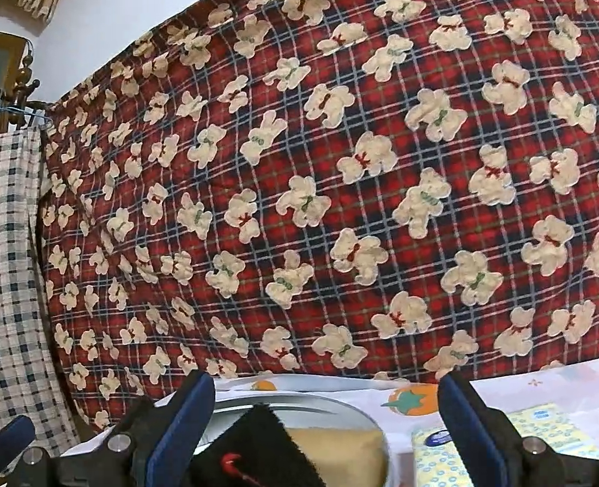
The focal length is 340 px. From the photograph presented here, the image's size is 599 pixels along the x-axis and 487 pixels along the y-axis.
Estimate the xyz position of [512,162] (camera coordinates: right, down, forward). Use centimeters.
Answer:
(25.6, -10.7, 34.3)

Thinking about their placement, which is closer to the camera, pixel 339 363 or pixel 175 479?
pixel 175 479

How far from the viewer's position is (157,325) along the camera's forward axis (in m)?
0.638

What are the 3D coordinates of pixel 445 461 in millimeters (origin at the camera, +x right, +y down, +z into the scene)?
(95, 141, 171)

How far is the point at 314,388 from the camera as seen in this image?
470 millimetres

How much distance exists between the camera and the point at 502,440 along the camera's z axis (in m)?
0.063

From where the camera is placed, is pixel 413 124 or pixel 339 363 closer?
pixel 413 124

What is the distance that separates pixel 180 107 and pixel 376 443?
1.990ft

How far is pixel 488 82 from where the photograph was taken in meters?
0.345

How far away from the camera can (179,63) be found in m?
0.550

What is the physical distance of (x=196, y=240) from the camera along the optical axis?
0.527 meters

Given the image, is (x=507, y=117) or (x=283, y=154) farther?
(x=283, y=154)

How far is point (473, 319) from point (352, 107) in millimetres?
314

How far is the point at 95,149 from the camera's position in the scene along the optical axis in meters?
0.662

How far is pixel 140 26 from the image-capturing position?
0.616 meters

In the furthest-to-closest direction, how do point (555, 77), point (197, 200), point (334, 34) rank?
point (197, 200), point (334, 34), point (555, 77)

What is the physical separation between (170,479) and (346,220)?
0.385 m

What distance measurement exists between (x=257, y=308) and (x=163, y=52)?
0.567 metres

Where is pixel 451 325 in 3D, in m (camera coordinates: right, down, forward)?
(0.192, 0.101, 0.384)

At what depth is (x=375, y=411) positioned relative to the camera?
0.374 m

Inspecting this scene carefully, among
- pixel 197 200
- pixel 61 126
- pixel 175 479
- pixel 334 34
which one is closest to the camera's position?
pixel 175 479

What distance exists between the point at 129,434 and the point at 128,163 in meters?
0.646

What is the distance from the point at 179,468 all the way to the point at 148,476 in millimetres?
18
